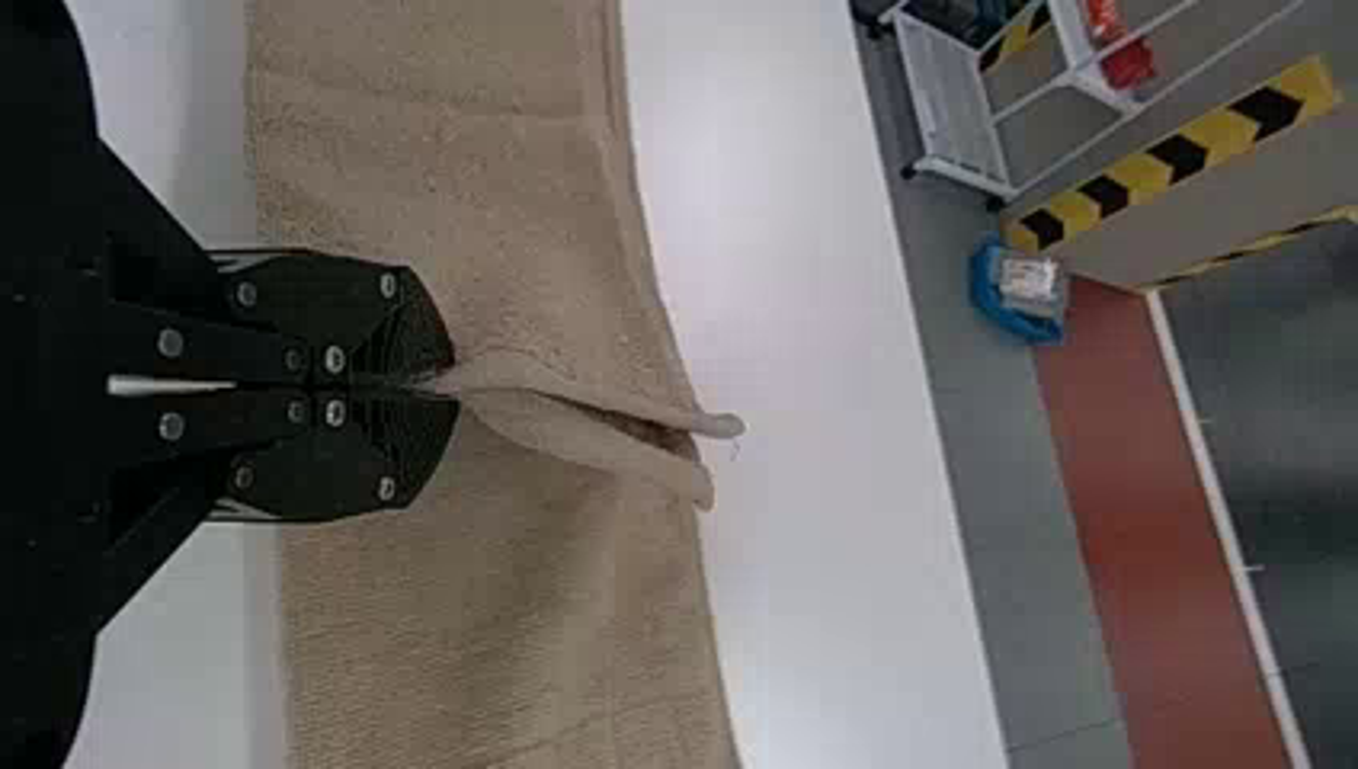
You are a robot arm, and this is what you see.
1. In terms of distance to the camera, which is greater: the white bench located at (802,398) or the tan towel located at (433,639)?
white bench
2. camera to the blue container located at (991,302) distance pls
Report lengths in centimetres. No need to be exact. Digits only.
190
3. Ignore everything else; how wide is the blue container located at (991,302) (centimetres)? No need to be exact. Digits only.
26
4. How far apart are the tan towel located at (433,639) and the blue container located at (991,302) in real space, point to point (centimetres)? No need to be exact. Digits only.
191
